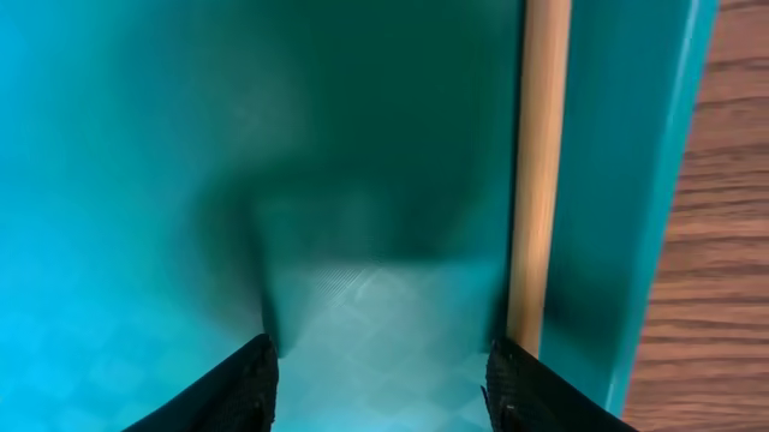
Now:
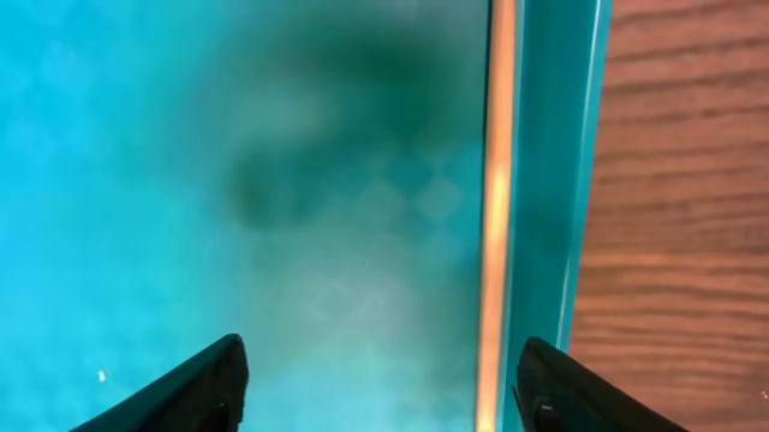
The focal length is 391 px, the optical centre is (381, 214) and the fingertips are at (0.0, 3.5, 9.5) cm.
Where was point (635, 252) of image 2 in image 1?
[725, 219]
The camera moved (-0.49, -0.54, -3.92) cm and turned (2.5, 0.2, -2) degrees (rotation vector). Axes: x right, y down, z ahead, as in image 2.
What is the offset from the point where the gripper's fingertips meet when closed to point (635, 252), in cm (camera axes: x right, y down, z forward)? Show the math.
In image 1: (725, 219)
Lens distortion: small
Without the rotation = (725, 219) rotated by (-2.5, -0.2, 2) degrees = (723, 248)
Parallax in x = 723 − 635 = 88 px
Pixels from centre = 723 − 381 = 342 px
Depth = (focal length × move right − pixels from centre × move ahead) ÷ parallax = (391 × (-0.49) − 342 × (-3.92)) ÷ 88 = (-191.59 − (-1340.64)) ÷ 88 = 1149.05 ÷ 88 = 13.1 cm
Right of the camera = (x − centre x) × depth ÷ focal length = (635 − 381) × 13.1 ÷ 391 = 8.5 cm
Down from the camera = (y − centre y) × depth ÷ focal length = (252 − 214) × 13.1 ÷ 391 = 1.3 cm
Offset = (right, down, depth) − fingertips = (8.5, 1.3, 13.1) − (0.0, 3.5, 9.5) = (8.5, -2.2, 3.6) cm
Would the fingertips close on that exact spot? no
